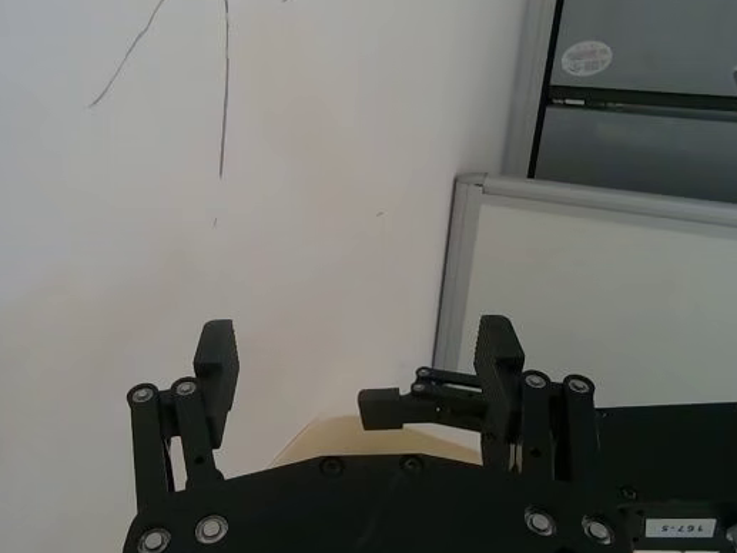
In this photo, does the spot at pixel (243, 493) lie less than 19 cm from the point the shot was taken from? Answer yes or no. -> Yes
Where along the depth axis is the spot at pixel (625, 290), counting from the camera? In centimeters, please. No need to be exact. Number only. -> 89
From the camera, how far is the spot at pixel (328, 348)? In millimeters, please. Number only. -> 515
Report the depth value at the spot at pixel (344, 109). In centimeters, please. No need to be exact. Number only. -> 45
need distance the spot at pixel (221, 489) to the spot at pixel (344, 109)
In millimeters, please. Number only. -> 376
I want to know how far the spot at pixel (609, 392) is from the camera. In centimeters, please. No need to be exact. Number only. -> 93
